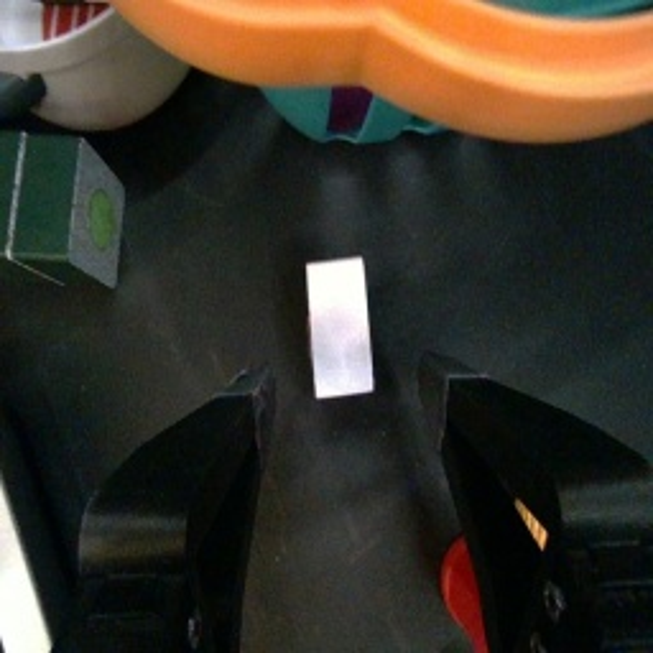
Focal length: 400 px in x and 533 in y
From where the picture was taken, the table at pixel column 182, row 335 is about 169 millimeters away.
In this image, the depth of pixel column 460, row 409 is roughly 110 millimeters.
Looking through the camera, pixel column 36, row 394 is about 167 millimeters away.
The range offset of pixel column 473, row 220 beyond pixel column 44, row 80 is 38 millimeters.
